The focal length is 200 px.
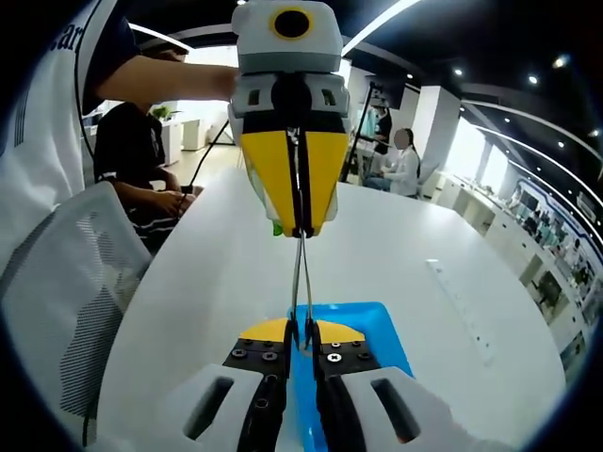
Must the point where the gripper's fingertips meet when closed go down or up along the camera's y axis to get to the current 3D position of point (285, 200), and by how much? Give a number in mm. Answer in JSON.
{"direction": "up", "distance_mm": 76}

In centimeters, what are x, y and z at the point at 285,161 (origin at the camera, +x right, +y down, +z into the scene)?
(-0.8, -3.3, 9.1)

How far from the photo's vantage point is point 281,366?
0.211ft

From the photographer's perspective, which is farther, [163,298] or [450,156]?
[450,156]

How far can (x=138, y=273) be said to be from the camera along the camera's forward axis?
9.33 inches

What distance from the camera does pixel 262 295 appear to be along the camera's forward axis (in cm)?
27.1

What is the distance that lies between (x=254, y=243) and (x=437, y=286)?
393 mm

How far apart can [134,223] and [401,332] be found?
909 millimetres

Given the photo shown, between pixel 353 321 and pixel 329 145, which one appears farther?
pixel 353 321

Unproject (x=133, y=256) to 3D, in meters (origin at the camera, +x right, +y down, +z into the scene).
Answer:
(-0.274, 0.042, 0.232)

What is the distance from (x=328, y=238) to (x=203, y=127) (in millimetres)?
4170

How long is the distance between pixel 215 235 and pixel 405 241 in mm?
458

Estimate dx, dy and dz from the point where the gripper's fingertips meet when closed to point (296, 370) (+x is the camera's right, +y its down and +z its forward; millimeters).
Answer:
(-12, 92, 54)

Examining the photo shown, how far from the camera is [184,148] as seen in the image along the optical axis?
317.5cm

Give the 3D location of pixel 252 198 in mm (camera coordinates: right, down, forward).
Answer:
(-137, -86, 515)

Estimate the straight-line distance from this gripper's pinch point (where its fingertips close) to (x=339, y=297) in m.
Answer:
0.182

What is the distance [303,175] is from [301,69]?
93 mm

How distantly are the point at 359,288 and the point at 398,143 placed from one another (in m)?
1.949

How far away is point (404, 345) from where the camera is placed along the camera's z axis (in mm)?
229

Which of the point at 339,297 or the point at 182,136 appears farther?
the point at 182,136

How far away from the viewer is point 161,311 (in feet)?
0.658

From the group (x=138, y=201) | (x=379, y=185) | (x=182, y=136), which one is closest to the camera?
(x=138, y=201)

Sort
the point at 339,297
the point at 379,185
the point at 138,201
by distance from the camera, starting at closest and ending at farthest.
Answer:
the point at 339,297
the point at 138,201
the point at 379,185

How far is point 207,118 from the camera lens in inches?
133.97

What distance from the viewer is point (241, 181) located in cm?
60.2

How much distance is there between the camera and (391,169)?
6.199 feet

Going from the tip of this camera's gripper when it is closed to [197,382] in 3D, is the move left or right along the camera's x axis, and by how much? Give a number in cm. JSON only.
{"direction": "left", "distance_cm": 3.9}
